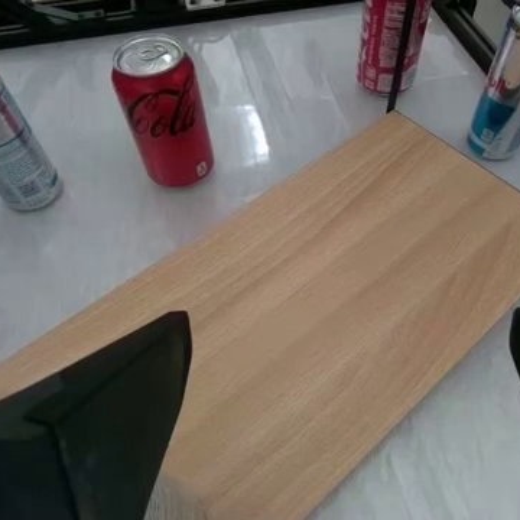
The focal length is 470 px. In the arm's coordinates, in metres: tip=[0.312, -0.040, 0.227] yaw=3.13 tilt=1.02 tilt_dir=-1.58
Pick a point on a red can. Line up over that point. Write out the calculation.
Red can: at (153, 74)
Going straight down, the gripper lands at: (326, 501)
Offset right in the image: about -0.124 m
Offset up in the image: about 0.273 m
Image right, in the arm's axes = (cos(yaw), sin(yaw)) = (cos(3.13), sin(3.13)) = (-1.000, 0.012)
Image up, in the arm's axes = (-sin(yaw), cos(yaw)) = (-0.012, -1.000)
Move = offset right * image right + offset up * image up = -0.124 * (-1.000, 0.012) + 0.273 * (-0.012, -1.000) = (0.121, -0.274) m
New position = tip + move = (0.312, -0.040) + (0.121, -0.274) = (0.433, -0.314) m
Distance to move = sqrt(0.121^2 + (-0.274)^2) = 0.300 m
Lined up before moving (within 0.02 m)? 0.300 >= 0.02, so no
